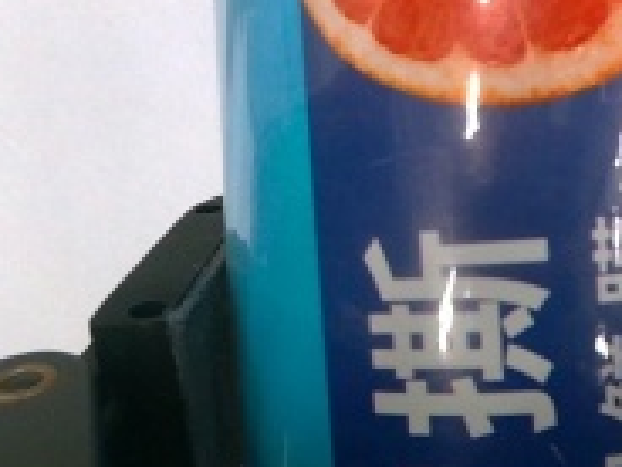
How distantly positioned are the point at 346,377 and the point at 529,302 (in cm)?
1.8

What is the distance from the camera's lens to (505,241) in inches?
2.42

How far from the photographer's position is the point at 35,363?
0.081 meters

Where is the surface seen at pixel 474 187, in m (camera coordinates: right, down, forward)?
(0.014, -0.004, 0.062)

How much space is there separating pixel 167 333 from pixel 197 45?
19.2 cm

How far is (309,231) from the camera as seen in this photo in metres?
0.069

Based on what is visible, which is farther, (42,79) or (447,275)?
(42,79)

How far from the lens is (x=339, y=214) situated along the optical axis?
67mm

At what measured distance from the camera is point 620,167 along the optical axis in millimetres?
60

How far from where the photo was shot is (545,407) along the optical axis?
6.1cm

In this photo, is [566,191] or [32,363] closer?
[566,191]

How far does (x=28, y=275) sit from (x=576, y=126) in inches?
8.57

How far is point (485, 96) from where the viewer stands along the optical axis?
2.42 inches

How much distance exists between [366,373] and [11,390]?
0.122ft

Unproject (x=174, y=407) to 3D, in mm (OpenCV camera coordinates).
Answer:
(-14, 18, 80)

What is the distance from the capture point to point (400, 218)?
0.064 m

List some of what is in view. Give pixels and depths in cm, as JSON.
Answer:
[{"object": "box", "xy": [508, 275], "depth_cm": 6.2}]
